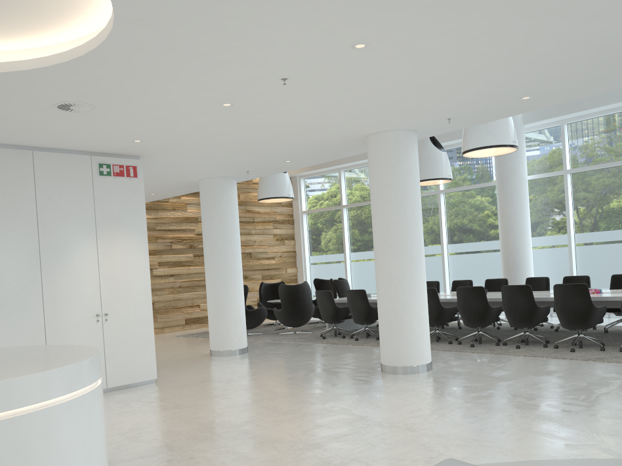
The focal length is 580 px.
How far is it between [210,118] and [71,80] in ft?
5.58

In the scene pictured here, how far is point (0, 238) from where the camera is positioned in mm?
6696

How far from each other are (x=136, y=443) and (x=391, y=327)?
3565mm

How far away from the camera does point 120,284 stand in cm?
760

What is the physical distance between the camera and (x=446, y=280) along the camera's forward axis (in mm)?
14856

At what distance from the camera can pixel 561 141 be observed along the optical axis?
1287cm

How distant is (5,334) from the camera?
661cm

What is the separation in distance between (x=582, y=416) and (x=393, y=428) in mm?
1624

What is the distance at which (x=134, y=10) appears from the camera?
3727mm

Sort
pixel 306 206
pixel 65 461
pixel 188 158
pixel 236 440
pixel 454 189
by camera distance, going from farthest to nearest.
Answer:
pixel 306 206 > pixel 454 189 > pixel 188 158 > pixel 236 440 > pixel 65 461

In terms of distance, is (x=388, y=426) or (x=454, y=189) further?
(x=454, y=189)

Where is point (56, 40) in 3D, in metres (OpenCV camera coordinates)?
(-1.97, -1.49, 4.61)

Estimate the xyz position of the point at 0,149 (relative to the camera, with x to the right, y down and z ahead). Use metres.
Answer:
(-3.59, -0.96, 6.80)

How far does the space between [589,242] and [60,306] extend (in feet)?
34.9

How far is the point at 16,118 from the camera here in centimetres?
586

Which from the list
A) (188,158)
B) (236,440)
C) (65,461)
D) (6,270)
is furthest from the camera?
(188,158)

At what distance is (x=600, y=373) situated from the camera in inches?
260

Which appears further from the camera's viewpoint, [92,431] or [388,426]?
[388,426]

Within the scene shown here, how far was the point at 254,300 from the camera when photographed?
55.2ft

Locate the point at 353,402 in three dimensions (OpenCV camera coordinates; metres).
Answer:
(0.45, 1.76, 5.96)

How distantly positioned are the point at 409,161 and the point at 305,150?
64.0 inches

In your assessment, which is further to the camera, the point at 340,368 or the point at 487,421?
the point at 340,368

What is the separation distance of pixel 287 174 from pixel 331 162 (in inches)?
129
